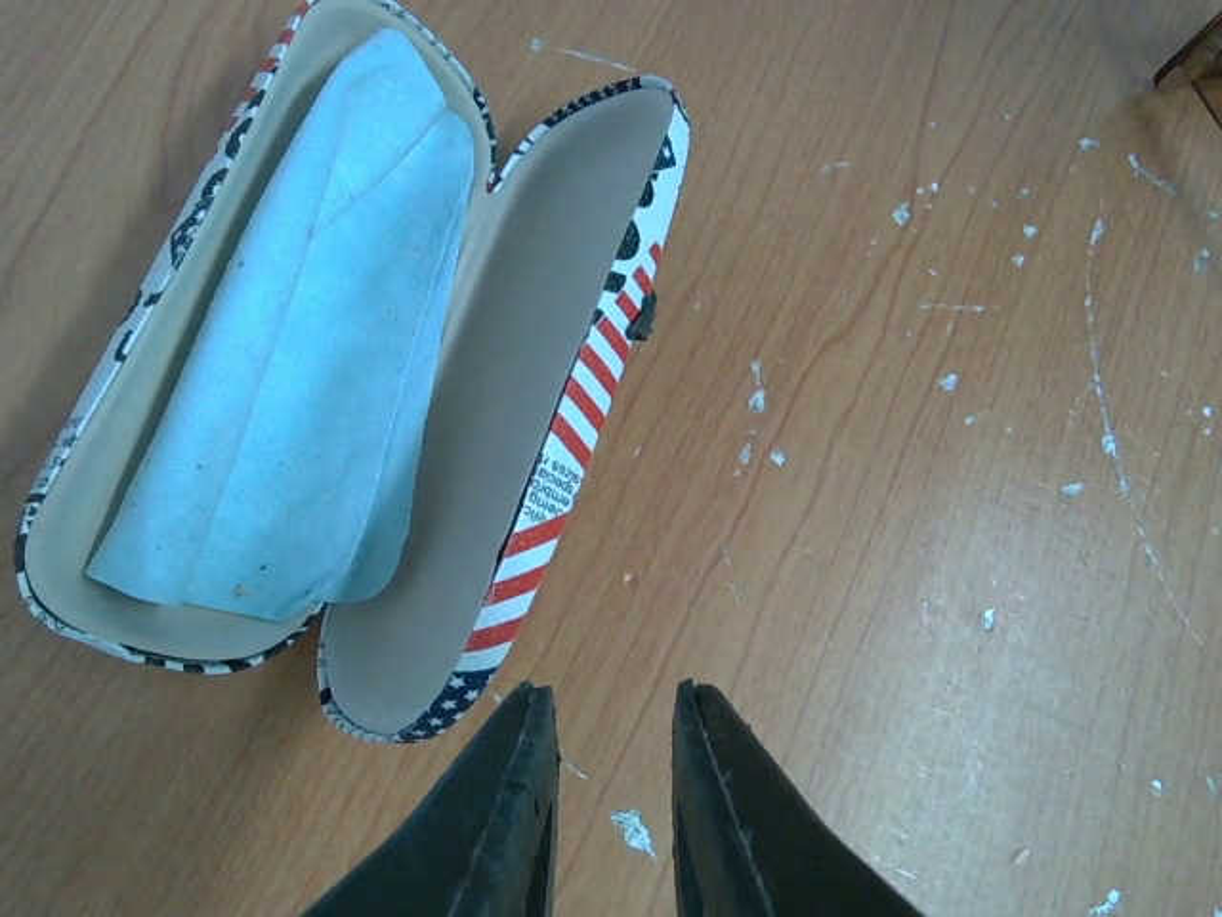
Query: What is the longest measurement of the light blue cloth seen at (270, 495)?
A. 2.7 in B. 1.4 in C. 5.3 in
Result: C
